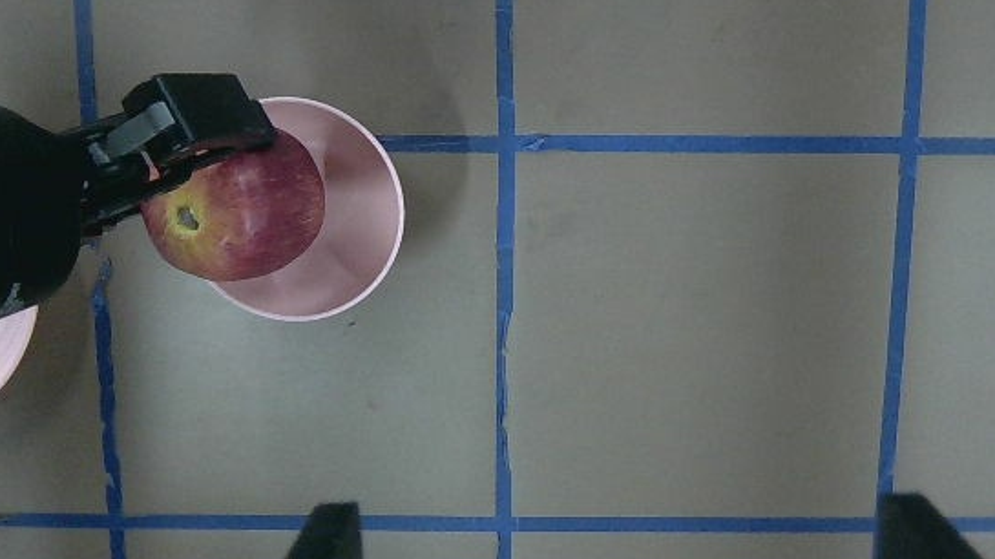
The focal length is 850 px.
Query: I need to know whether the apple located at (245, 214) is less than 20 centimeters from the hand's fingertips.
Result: No
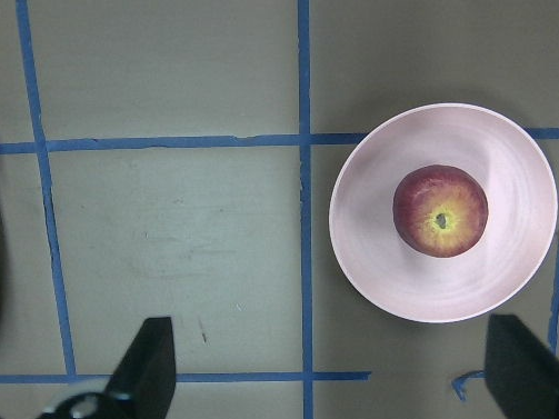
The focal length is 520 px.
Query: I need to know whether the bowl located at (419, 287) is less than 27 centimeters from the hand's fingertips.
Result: No
